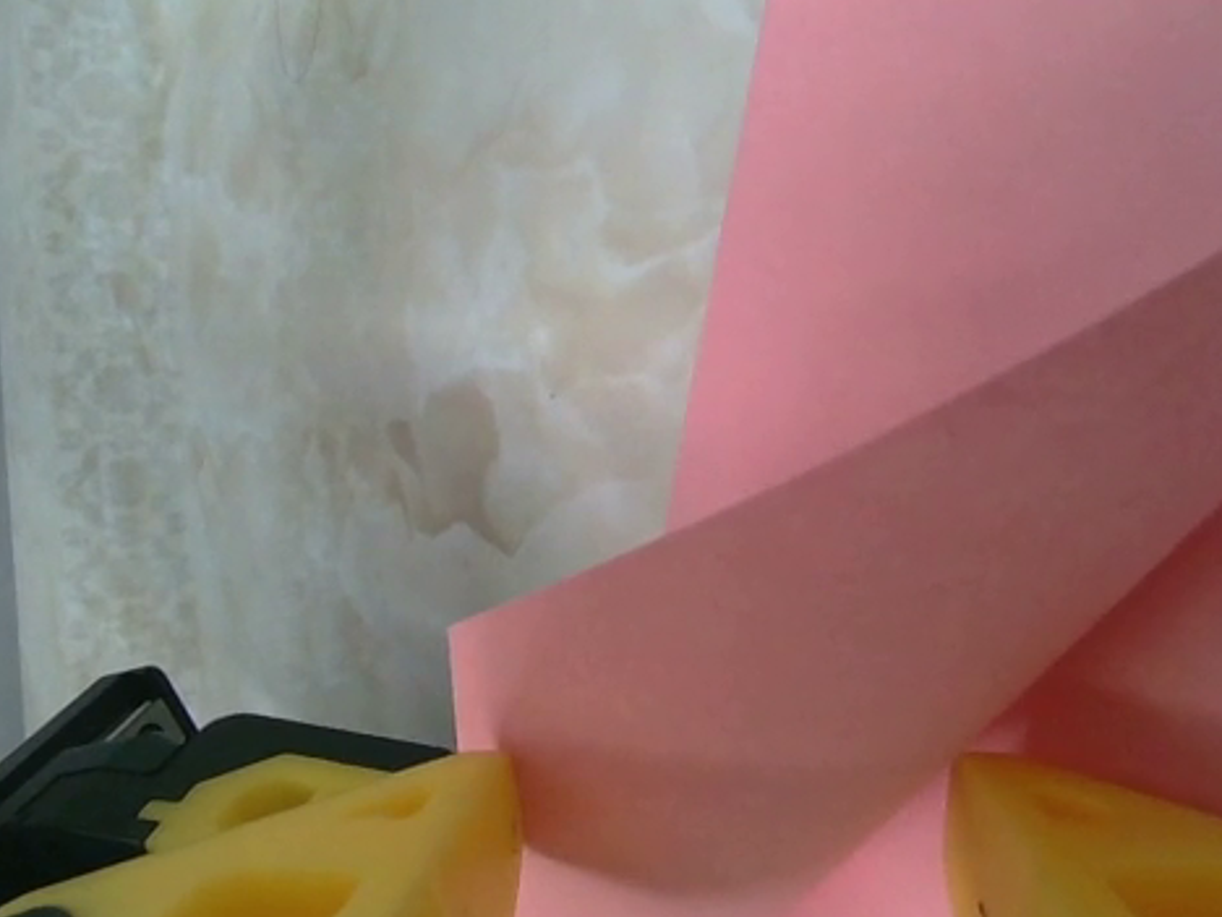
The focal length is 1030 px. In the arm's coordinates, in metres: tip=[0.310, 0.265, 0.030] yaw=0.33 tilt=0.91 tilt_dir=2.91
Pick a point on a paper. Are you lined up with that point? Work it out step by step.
Paper: at (1108, 173)
Where the gripper would land, going straight down: (736, 801)
Error right in the picture ~ 0.026 m
Error up in the picture ~ 0.055 m
Picture right, in the arm's axes = (cos(yaw), sin(yaw)) = (cos(0.33), sin(0.33)) = (0.946, 0.324)
Picture up, in the arm's axes = (-sin(yaw), cos(yaw)) = (-0.324, 0.946)
Move = error right * picture right + error up * picture up = 0.026 * (0.946, 0.324) + 0.055 * (-0.324, 0.946) = (0.007, 0.060) m
New position = tip + move = (0.310, 0.265) + (0.007, 0.060) = (0.317, 0.325) m
Length of the move = sqrt(0.007**2 + 0.060**2) = 0.060 m
Lined up (within 0.02 m)? 0.060 >= 0.02, so no
